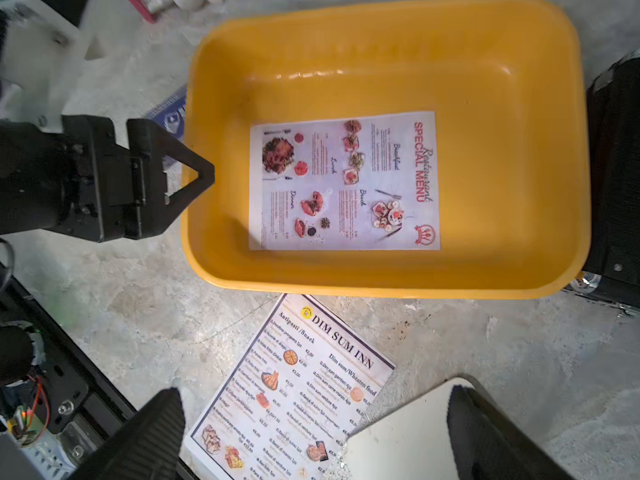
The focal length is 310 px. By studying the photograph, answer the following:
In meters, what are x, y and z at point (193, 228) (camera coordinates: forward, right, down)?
(0.305, -0.126, -0.011)

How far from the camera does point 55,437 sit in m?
0.359

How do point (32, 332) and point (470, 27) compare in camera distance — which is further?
point (32, 332)

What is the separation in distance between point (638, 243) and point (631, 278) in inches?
1.10

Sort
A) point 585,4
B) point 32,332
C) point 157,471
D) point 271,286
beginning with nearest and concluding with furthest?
point 157,471, point 271,286, point 585,4, point 32,332

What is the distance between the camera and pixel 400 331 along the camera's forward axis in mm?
334

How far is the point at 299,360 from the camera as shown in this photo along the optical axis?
0.341 meters

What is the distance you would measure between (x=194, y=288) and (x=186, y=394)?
0.363ft

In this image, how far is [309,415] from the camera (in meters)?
0.336

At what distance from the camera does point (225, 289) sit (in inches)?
13.99

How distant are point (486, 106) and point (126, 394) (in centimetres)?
50.3

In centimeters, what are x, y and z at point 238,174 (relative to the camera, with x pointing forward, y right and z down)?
(35.8, -9.5, -7.2)

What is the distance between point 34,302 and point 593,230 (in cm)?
60.3

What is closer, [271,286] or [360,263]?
[271,286]

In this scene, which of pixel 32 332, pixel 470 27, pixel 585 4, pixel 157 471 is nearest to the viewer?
pixel 157 471

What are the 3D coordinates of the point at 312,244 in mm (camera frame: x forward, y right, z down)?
(346, -9, 4)

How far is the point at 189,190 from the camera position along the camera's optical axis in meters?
0.228

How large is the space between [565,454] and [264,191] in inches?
15.27

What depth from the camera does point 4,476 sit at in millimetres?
362

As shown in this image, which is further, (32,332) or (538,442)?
(32,332)

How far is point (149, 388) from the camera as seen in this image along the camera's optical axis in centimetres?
35.6

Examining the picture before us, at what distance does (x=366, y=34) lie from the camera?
31.9cm

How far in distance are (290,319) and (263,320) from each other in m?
0.031
